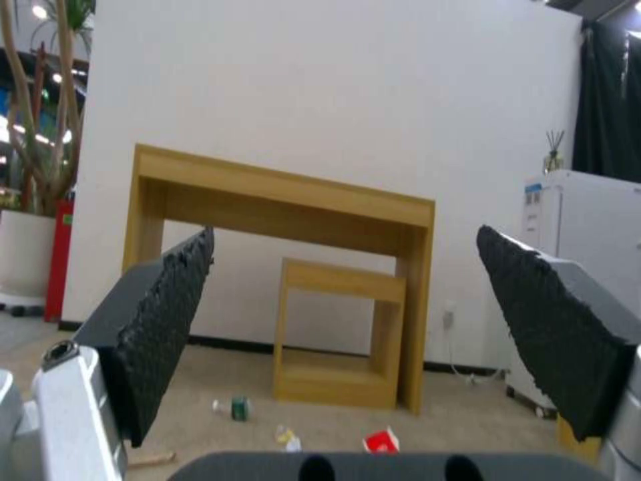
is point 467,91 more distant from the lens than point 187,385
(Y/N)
Y
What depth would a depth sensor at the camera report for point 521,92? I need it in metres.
The depth at point 521,92 is 2.3 m.
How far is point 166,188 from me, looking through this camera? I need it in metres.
By my estimate, point 166,188 is 1.5 m from the camera.
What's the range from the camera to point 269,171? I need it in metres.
Along the camera's viewing axis, point 269,171 is 1.4 m out.
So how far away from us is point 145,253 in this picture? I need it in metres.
Point 145,253 lies at roughly 1.4 m from the camera.
